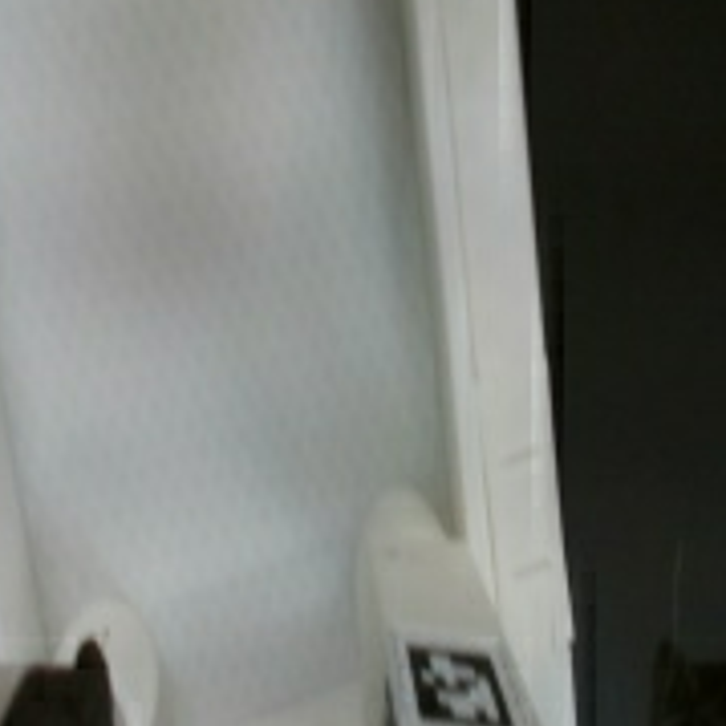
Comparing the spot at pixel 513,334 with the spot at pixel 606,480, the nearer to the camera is the spot at pixel 513,334.
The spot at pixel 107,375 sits 0.21 m from the camera.
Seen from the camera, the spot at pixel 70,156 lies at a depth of 0.20 m.
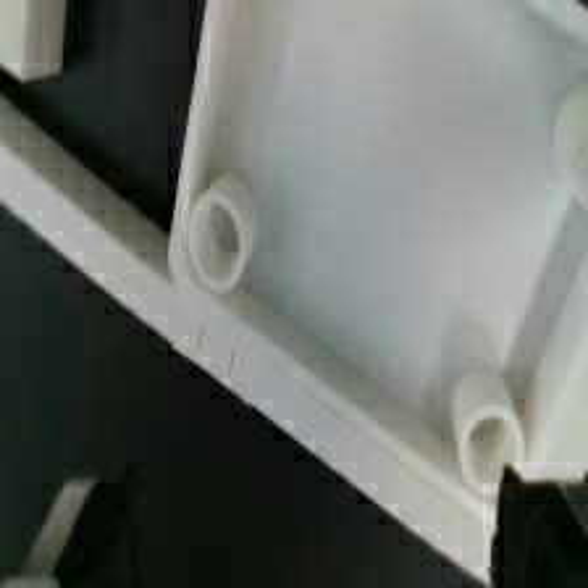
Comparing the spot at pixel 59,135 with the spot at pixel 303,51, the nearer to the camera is the spot at pixel 303,51.
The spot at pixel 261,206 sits 0.25 m from the camera.
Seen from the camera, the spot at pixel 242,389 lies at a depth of 0.25 m.
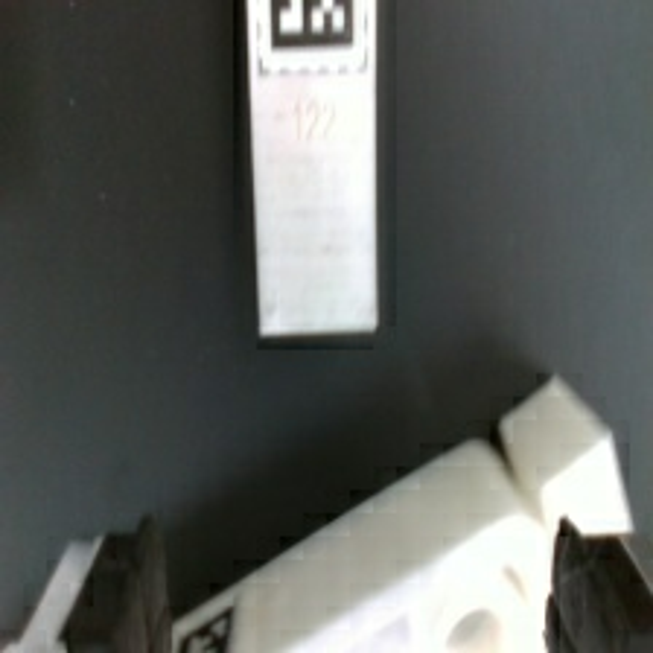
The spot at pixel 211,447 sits 0.16 m from the camera.
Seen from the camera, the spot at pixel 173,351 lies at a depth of 0.15 m.
